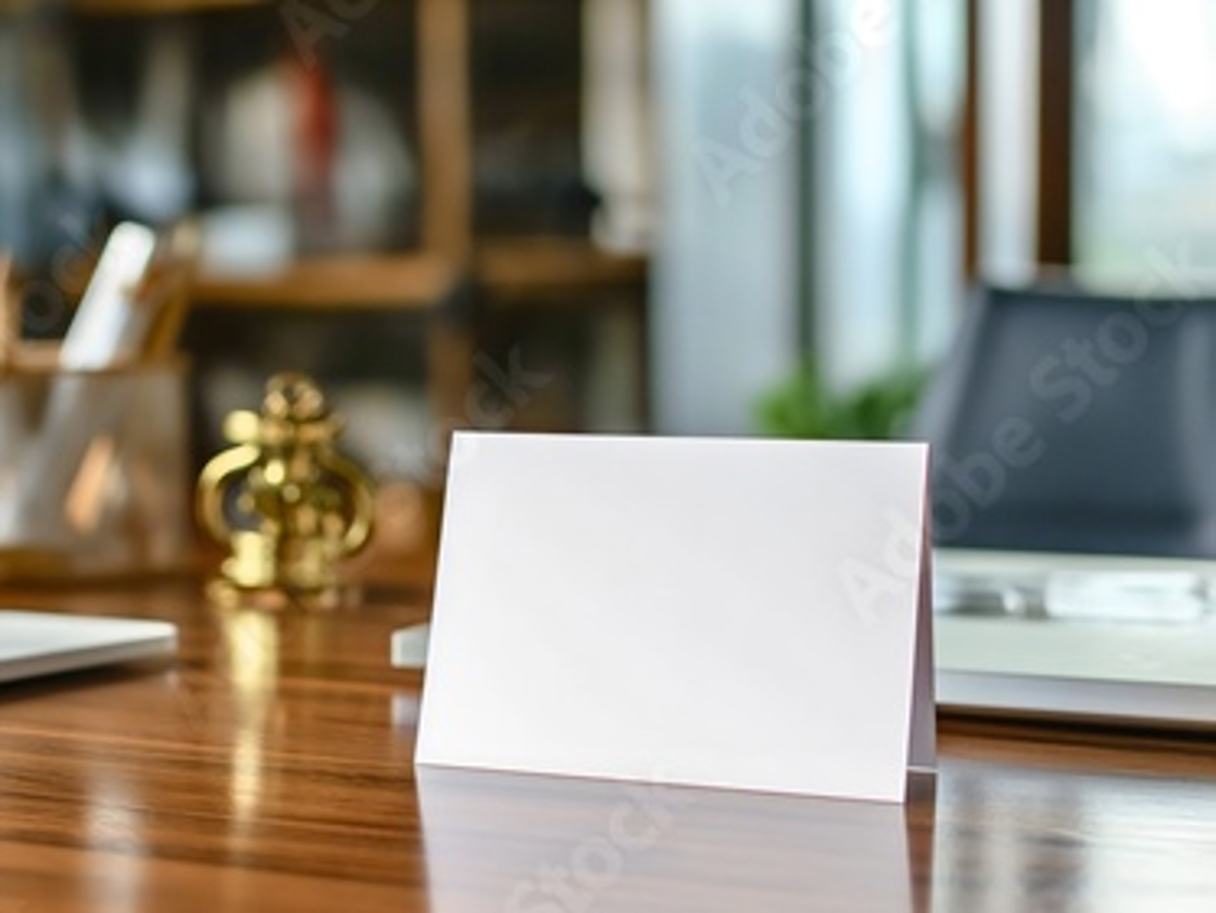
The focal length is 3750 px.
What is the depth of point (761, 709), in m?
1.196
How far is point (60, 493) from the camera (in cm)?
177.6
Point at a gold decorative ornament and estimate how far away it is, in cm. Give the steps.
Pixel: (285, 500)
Edges: (285, 601), (288, 376)
Size in the image = sqrt((288 - 285)^2 + (601 - 376)^2) = 225 px
Real size ≈ 10.0 cm
Distance = focal length * real size / size in the image = 3750 * 10.0 / 225 = 166.7 cm
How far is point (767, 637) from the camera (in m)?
1.200
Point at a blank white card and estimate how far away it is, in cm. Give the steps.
Pixel: (686, 611)
Edges: (438, 604), (927, 624)
Size in the image = sqrt((927 - 438)^2 + (624 - 604)^2) = 489 px
Real size ≈ 15.8 cm
Distance = focal length * real size / size in the image = 3750 * 15.8 / 489 = 121.2 cm
